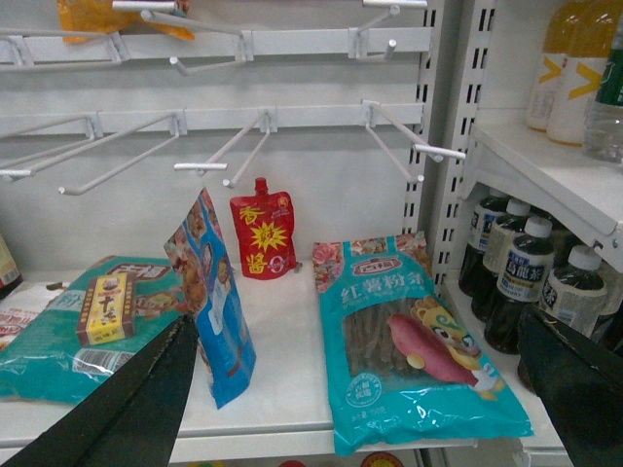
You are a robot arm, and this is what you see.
> I need the width of the red spouted pouch at column 264, row 228. [cm] Tell me briefly.
roughly 9.5 cm
> How far from the camera would you say the blue pouch at column 216, row 292 is (cm)? Tell me briefly.
Maybe 42.7 cm.
> Let me know the depth of the teal snack bag. [cm] Tell me briefly.
47.0 cm or so.
